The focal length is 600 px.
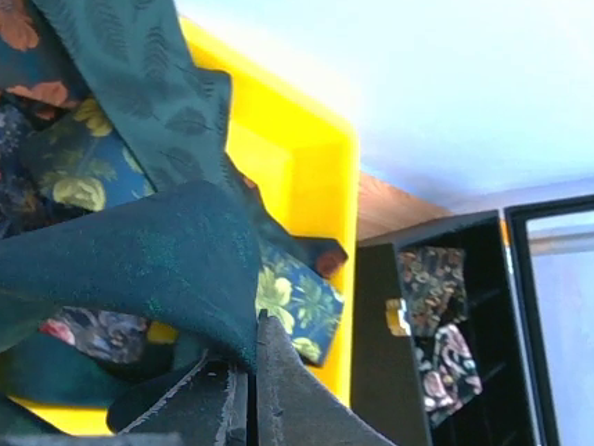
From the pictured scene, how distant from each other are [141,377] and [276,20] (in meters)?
0.227

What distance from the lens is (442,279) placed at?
53.0cm

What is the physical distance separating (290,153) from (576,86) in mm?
223

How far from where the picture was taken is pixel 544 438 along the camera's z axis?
2.286 ft

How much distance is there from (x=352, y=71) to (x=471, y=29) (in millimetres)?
86

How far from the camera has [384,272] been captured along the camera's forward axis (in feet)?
1.677

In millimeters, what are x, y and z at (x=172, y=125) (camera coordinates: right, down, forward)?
(-70, -55, 335)

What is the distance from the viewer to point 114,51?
0.303 meters

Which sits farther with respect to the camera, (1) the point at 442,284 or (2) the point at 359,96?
(1) the point at 442,284

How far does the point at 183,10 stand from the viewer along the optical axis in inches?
14.18

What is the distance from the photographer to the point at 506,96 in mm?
460

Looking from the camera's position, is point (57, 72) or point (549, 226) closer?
point (57, 72)

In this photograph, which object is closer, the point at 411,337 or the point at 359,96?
the point at 359,96

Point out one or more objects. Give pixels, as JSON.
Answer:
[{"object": "plain dark teal-green tie", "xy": [76, 272]}]

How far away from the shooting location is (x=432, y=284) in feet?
1.732

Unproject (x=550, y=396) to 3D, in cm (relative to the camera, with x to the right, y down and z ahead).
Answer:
(29.3, 20.2, 70.0)

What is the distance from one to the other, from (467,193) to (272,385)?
62.5 cm

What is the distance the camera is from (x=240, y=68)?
403 millimetres
